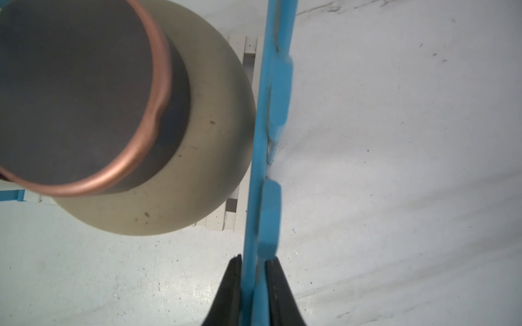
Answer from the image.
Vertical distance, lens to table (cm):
22.0
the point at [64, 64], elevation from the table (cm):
16.4
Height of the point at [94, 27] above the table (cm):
16.4
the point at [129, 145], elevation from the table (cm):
16.1
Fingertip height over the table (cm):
12.1
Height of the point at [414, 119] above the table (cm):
0.0
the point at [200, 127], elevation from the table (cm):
13.7
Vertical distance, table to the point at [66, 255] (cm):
0.0
